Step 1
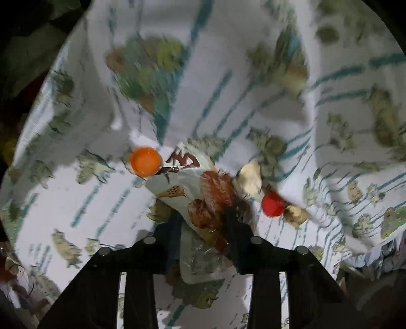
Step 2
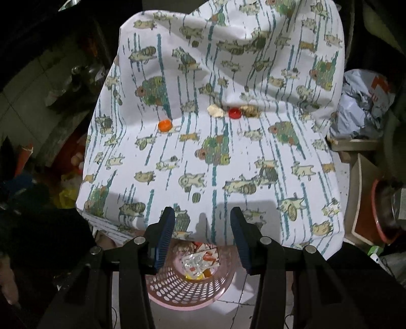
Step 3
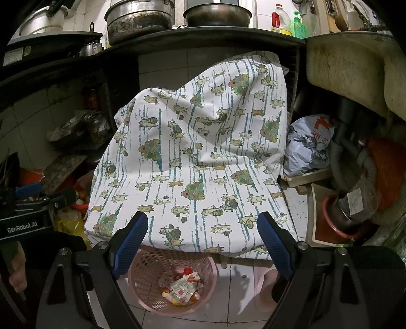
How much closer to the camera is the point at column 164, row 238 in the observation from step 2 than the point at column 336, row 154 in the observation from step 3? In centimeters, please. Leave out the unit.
34.5
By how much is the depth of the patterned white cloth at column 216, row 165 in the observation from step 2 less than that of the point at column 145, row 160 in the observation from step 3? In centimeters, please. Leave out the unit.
20.0
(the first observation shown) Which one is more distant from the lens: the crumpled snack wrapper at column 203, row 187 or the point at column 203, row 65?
crumpled snack wrapper at column 203, row 187
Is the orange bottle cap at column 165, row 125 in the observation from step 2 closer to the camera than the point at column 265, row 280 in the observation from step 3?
yes
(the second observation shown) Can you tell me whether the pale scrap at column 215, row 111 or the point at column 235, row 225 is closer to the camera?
point at column 235, row 225
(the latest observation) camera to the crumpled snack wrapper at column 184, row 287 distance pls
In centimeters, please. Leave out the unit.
44.8
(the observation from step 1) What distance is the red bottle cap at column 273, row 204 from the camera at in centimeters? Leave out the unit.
17.2
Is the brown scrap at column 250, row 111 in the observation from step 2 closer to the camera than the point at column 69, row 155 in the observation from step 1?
no
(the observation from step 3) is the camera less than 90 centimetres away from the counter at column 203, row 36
yes
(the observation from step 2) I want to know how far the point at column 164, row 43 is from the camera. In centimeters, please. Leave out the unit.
20.1
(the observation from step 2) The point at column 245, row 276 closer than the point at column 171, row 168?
no
